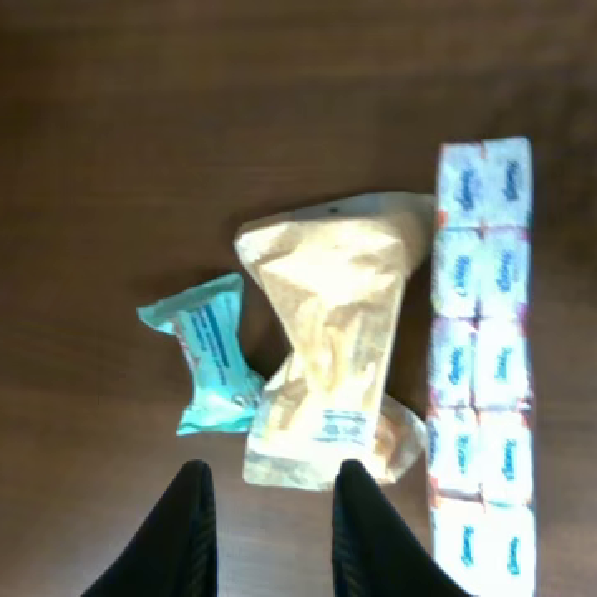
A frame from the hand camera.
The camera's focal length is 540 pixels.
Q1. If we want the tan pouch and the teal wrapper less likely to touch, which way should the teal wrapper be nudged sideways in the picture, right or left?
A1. left

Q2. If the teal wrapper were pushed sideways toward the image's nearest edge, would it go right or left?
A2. left

